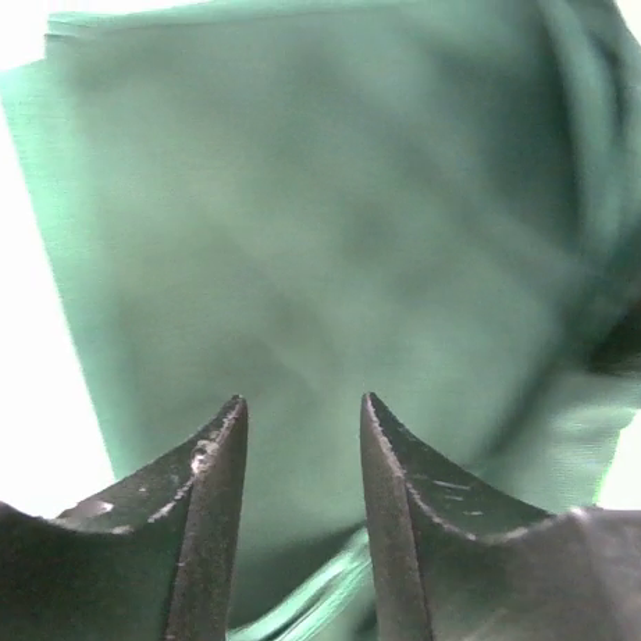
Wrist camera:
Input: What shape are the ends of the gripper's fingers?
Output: They taper to narrow points.
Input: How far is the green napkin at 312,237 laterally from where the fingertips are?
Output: 4 mm to the right
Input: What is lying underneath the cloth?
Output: a white surface
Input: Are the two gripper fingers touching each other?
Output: No, there is a gap between them.
